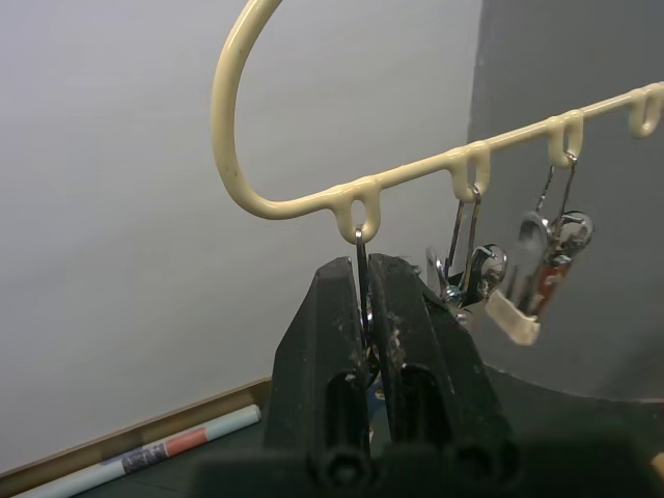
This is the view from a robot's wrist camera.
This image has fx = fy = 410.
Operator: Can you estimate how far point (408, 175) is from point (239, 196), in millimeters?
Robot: About 49 millimeters apart.
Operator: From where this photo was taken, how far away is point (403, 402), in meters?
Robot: It's about 0.065 meters away.
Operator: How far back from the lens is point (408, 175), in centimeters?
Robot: That's 11.8 centimeters.
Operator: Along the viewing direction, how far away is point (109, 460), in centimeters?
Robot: Roughly 92.7 centimeters.
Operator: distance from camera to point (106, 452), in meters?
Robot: The camera is 0.937 meters from point (106, 452).
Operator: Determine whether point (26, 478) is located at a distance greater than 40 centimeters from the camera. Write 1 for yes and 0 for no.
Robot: 1
